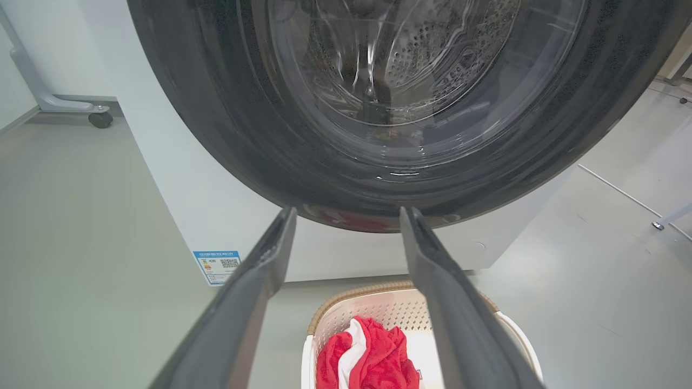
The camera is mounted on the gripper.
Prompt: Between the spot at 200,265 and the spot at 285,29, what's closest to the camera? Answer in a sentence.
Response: Out of the spot at 200,265 and the spot at 285,29, closest to the camera is the spot at 285,29.

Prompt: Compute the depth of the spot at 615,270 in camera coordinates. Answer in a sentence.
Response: The z-distance from the camera to the spot at 615,270 is 73.5 cm.

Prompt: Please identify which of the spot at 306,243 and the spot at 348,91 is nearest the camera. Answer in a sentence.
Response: Between the spot at 306,243 and the spot at 348,91, the lens is nearest to the spot at 348,91.

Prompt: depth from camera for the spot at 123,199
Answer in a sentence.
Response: From the viewpoint of this photo, the spot at 123,199 is 65.0 cm away.

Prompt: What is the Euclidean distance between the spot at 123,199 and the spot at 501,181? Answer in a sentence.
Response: In the real scene, the spot at 123,199 and the spot at 501,181 are separated by 83.2 cm, point to point.

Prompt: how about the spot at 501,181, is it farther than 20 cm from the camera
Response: Yes.

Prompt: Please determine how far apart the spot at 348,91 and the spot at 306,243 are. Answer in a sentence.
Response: The actual distance between the spot at 348,91 and the spot at 306,243 is close to 24.5 cm.

